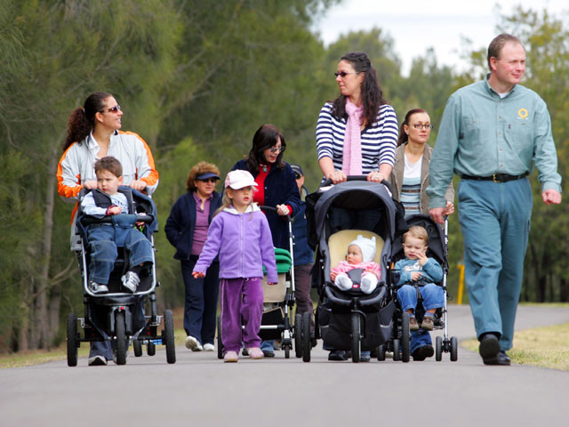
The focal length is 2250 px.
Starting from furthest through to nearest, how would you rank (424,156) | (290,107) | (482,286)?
(290,107)
(424,156)
(482,286)

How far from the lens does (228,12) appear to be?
5372cm

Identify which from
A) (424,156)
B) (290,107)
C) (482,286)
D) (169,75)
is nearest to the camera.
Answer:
(482,286)

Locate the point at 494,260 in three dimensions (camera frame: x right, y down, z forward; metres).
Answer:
(1.60, 0.36, 17.20)

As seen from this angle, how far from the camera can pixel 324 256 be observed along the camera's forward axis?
59.4ft

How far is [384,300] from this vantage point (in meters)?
18.0

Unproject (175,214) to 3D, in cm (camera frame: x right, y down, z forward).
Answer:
(-124, 2, 2577)

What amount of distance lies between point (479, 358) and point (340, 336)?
324cm

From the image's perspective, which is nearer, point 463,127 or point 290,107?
point 463,127

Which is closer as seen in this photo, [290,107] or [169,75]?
[169,75]

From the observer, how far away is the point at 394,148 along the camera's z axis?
19469 millimetres

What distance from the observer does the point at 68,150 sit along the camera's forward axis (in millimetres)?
19562

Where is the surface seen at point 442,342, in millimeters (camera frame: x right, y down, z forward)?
(1313, 1077, 18766)

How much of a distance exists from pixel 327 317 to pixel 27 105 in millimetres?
14035

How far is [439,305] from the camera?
1875 cm

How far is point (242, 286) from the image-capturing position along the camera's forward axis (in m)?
19.2

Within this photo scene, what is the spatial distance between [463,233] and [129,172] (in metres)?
3.72

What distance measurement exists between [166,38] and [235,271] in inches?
816

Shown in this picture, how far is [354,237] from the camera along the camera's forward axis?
1887 cm

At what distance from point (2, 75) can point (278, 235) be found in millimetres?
7669

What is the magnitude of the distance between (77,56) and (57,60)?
1.27 m

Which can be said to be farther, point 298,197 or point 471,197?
point 298,197

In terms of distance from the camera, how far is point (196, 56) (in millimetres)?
52562
